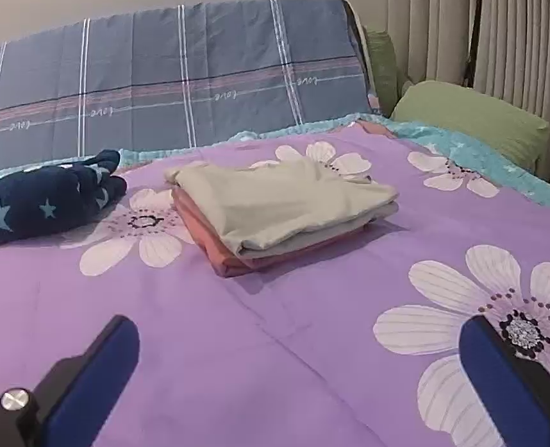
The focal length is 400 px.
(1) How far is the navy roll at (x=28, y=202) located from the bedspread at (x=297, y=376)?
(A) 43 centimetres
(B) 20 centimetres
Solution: (A)
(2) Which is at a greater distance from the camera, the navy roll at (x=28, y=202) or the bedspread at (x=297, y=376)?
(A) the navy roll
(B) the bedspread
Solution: (A)
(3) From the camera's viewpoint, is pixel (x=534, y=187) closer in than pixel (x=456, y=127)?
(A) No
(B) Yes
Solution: (B)
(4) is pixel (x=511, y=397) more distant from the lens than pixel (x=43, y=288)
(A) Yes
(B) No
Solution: (B)
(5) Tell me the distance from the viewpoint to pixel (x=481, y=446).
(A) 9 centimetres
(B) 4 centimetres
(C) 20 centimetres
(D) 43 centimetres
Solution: (C)
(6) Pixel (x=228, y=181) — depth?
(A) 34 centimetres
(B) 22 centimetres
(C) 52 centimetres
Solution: (C)
